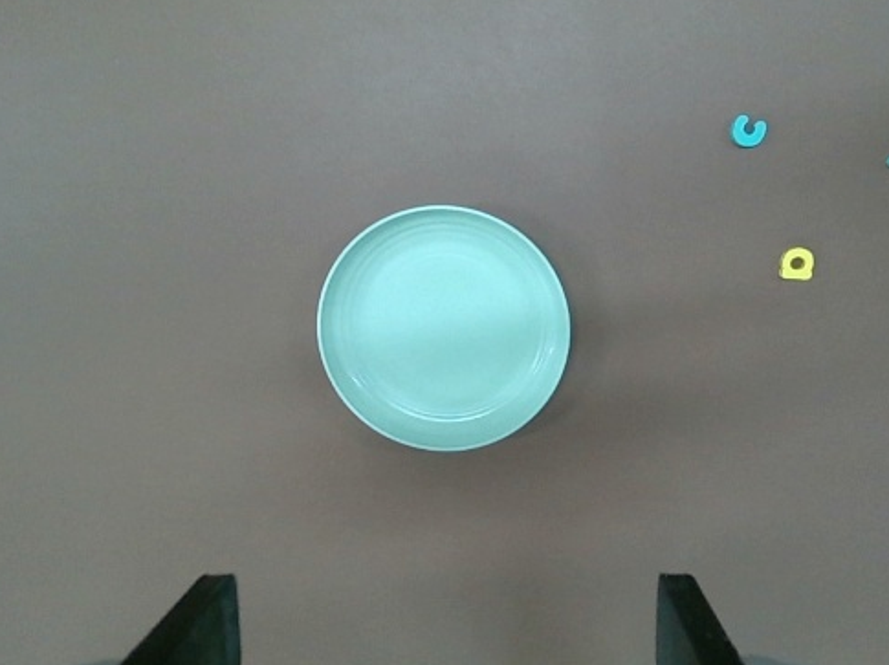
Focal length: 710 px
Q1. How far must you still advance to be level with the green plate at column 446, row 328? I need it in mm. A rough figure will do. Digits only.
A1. 415

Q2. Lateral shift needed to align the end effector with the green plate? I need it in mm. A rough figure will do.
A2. left 30

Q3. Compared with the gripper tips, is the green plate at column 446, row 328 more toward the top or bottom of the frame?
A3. top

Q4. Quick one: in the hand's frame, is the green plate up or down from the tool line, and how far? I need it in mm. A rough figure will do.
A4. up 20

